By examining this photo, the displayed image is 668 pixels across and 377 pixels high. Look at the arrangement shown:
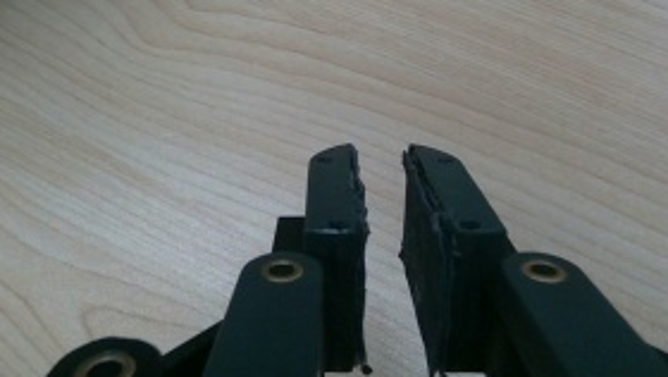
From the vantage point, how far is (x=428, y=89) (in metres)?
0.189

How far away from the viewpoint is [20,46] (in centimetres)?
20.5

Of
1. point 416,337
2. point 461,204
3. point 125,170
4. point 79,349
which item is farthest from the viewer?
point 125,170

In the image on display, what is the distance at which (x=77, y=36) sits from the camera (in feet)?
0.678

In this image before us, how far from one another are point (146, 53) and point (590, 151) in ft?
0.550

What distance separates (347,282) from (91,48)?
0.173 m

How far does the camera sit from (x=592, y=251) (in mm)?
157

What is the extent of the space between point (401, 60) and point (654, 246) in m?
0.105

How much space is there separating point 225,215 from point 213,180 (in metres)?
0.014

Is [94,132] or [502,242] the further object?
[94,132]

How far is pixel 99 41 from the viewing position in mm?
205

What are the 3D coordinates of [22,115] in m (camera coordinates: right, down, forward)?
(-0.114, -0.027, 0.187)

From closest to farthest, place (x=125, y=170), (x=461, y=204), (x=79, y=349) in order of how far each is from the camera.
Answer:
(x=79, y=349) → (x=461, y=204) → (x=125, y=170)

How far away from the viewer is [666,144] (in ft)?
0.572

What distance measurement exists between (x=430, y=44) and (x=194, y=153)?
0.099 m

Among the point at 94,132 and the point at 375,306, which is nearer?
the point at 375,306

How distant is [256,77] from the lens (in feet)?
0.635

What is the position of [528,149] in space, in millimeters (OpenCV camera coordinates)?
(66, -13, 175)

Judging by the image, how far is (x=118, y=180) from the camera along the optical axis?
17.3 cm

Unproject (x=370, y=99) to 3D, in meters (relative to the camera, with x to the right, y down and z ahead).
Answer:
(0.013, -0.033, 0.187)

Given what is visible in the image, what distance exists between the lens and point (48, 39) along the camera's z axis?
206mm

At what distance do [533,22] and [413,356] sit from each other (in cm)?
14.0

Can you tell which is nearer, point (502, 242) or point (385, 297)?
point (502, 242)
